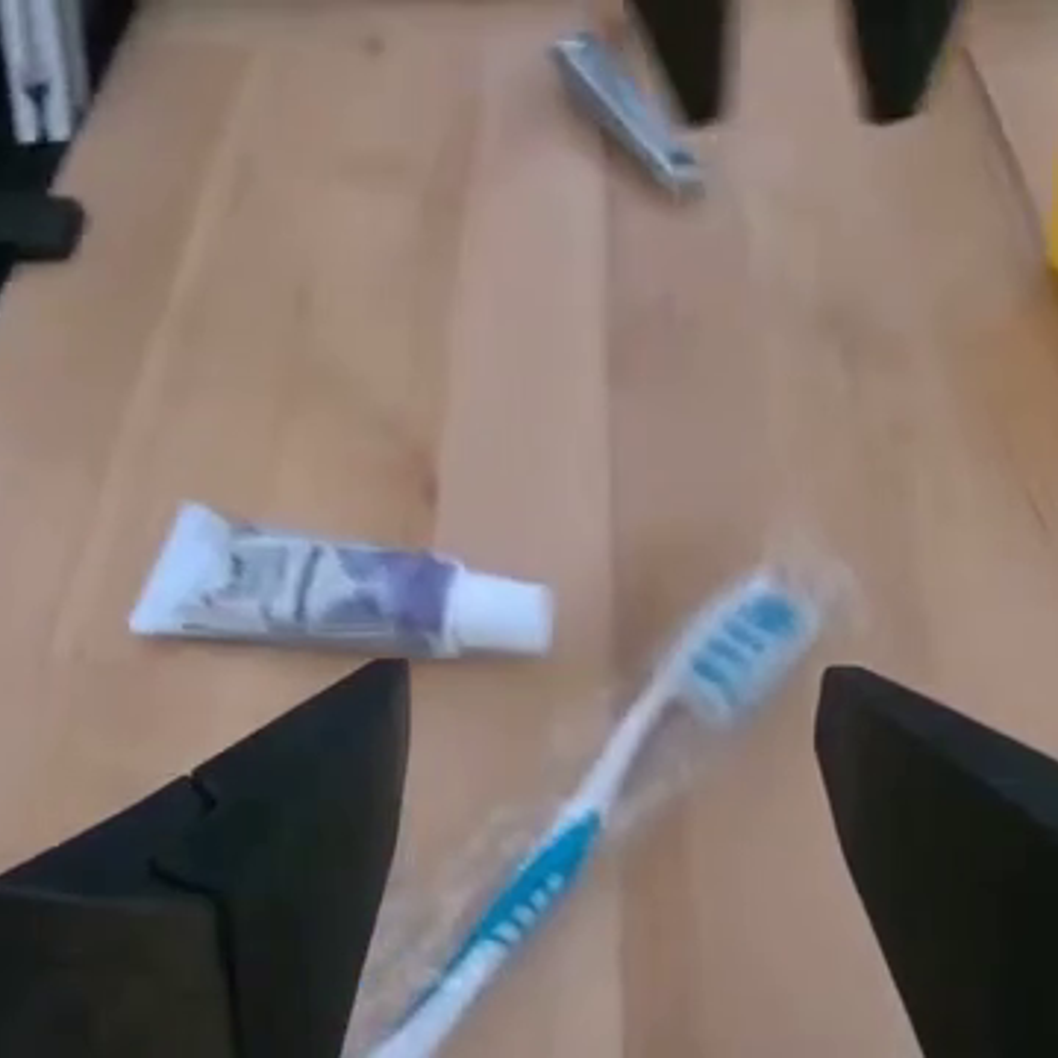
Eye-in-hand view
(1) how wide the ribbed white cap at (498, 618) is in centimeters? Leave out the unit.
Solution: 1.6
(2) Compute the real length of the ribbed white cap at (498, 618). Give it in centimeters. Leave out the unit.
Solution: 2.3
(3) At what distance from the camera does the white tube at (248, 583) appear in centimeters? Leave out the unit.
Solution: 22.4
